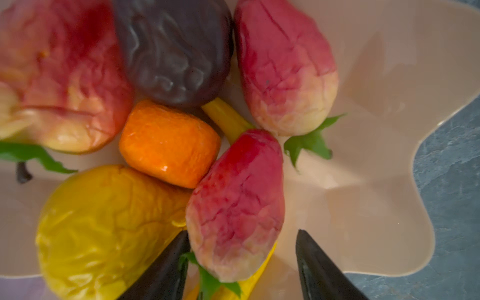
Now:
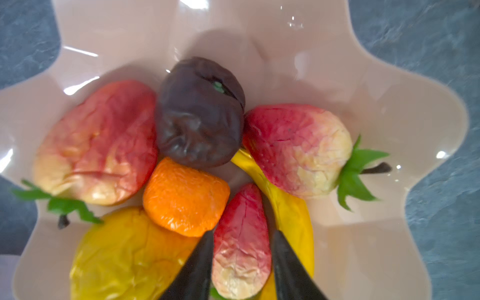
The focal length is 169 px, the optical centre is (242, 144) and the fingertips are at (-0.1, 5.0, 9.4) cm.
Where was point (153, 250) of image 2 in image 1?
[140, 211]
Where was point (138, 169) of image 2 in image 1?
[113, 107]
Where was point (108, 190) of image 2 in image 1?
[78, 131]
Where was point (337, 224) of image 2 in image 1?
[336, 186]
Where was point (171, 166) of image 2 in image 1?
[150, 103]
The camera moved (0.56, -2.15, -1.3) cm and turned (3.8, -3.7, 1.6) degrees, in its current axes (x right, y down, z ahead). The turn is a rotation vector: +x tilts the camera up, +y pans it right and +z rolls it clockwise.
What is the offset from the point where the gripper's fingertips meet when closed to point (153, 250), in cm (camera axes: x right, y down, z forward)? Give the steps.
In image 1: (140, 211)
Lens distortion: small, but non-square pixels can throw off triangulation
Estimated depth ≈ 9.5 cm
Right of the camera ≈ -5.1 cm
Down from the camera ≈ 5.6 cm
From the fingertips = (right, down, depth) − fingertips = (-5.1, 5.6, 9.5) − (-0.1, 5.0, 9.4) = (-5.0, 0.6, 0.1) cm
Between the fingers? maybe
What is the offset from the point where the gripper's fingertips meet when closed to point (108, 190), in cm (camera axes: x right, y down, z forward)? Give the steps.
In image 1: (78, 131)
Lens distortion: small
Corrected for the turn = (78, 131) rotated by (-3.8, 3.7, -1.6) degrees = (98, 147)
Parallax in y = 147 − 190 = -43 px
Pixels from centre = 147 − 144 = 3 px
Depth = (focal length × move down − pixels from centre × move ahead) ÷ parallax = (169 × (-2.15) − 3 × (-1.3)) ÷ (-43) = (-363.35 − (-3.9)) ÷ (-43) = -359.45 ÷ (-43) = 8.4 cm
Right of the camera ≈ -6.7 cm
Down from the camera ≈ 2.1 cm
From the fingertips = (right, down, depth) − fingertips = (-6.7, 2.1, 8.4) − (-0.1, 5.0, 9.4) = (-6.6, -2.9, -1.0) cm
Between the fingers? no
